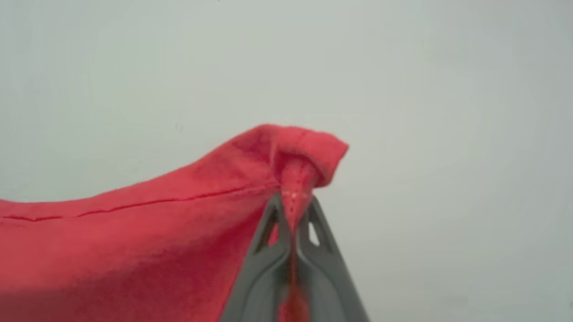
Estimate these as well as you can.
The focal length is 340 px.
Would you say pixel (381, 120) or pixel (191, 81) is farther from the camera?

pixel (191, 81)

Now determine: pixel (103, 117) or pixel (566, 232), which is farther from the camera?

pixel (103, 117)

Compute the depth of pixel (378, 211) in camera coordinates. Answer in centimetres. Just the number.

53.6

Estimate the distance from the camera to pixel (517, 202). Answer in centimetres. Just the number.

45.6

Depth of pixel (401, 154) from the viewer in centimetres? Just the number.

50.8

